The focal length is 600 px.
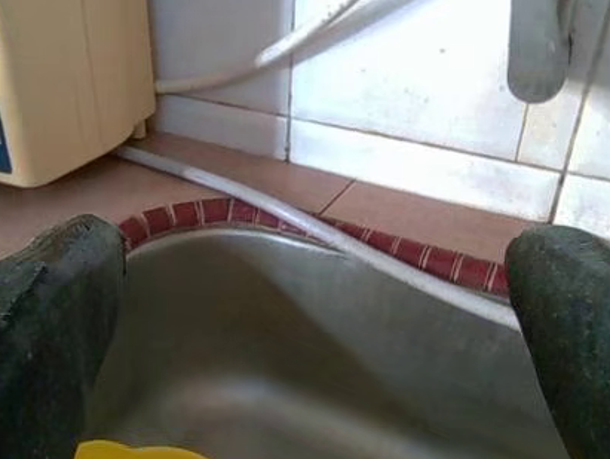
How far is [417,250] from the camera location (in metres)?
0.358

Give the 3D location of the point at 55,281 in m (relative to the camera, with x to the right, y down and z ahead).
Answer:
(-0.031, 0.006, 0.072)

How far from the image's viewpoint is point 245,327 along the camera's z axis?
40.4cm

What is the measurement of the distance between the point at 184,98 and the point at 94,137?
0.103 meters

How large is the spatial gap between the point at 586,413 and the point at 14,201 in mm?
381

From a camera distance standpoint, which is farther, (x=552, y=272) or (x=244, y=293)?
(x=244, y=293)

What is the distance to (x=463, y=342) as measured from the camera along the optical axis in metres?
0.345

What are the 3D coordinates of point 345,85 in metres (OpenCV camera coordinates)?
(0.027, -0.100, 0.409)

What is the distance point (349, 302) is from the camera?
0.370 m

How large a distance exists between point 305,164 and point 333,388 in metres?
0.164

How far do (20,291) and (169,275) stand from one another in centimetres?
31.5

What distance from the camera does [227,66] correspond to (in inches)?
17.29

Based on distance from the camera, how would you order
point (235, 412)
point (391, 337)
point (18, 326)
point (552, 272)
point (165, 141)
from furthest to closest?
1. point (165, 141)
2. point (235, 412)
3. point (391, 337)
4. point (552, 272)
5. point (18, 326)

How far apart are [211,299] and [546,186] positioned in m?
0.228

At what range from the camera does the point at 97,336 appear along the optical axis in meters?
0.083

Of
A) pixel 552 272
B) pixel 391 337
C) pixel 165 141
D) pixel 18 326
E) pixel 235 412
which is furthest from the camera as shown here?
pixel 165 141

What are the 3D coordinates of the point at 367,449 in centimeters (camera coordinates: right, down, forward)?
(4.0, 14.4, 39.8)

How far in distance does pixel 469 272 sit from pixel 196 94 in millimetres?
252

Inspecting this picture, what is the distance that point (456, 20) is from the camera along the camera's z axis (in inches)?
14.21

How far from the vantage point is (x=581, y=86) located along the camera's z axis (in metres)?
0.351

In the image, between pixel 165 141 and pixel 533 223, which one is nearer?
pixel 533 223

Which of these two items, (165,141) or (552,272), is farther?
(165,141)

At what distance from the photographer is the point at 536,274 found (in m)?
0.093
